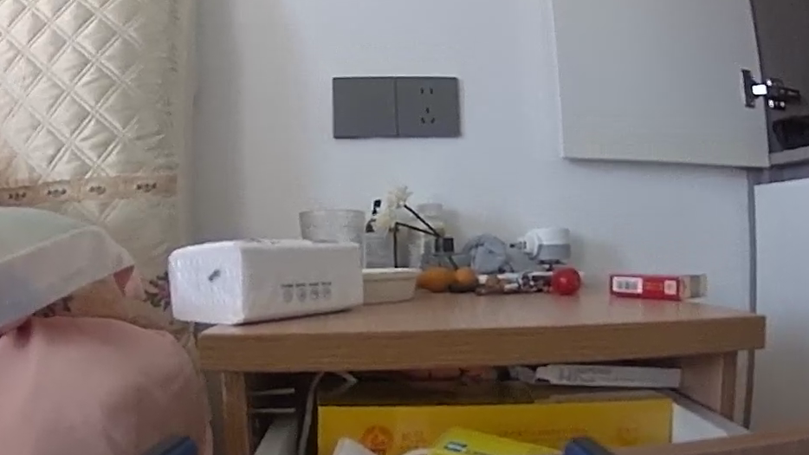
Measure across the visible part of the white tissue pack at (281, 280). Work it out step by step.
Actual size ≈ 15.5 cm
Edge pixels: (170, 287), (362, 275)
Apparent size = √((362 - 170)² + (287 - 275)²) = 192 px
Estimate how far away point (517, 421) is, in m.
0.433
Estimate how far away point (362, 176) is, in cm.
83.2
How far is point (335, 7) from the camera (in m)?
0.812
